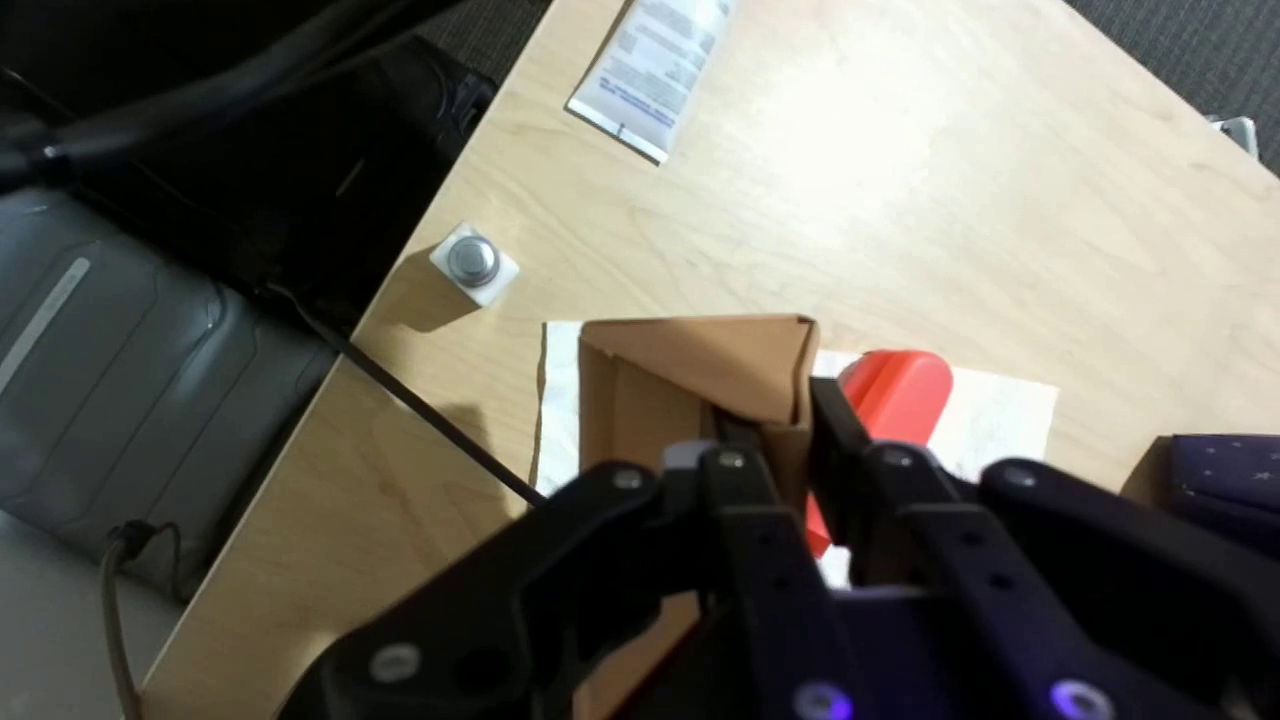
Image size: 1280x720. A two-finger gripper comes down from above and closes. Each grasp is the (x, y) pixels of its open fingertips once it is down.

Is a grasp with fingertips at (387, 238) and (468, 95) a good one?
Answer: No

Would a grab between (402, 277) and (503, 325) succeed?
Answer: No

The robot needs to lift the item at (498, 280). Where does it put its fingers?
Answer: [[440, 305], [509, 225]]

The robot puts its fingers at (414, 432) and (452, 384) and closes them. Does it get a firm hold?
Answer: Yes

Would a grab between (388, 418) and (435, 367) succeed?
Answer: Yes

